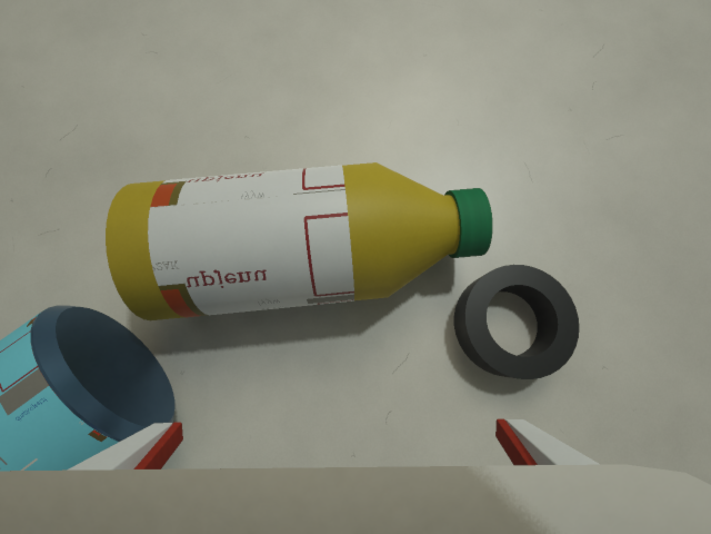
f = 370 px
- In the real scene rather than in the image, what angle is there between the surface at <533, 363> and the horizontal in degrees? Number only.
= 1
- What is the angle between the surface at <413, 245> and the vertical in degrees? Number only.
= 46
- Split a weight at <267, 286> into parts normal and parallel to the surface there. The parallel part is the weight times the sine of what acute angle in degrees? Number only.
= 54
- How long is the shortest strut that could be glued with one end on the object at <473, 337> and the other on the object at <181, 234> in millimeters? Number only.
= 9
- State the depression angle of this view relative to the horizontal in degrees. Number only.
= 77
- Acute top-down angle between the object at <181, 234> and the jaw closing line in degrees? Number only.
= 5
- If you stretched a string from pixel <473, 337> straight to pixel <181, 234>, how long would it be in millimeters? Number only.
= 126
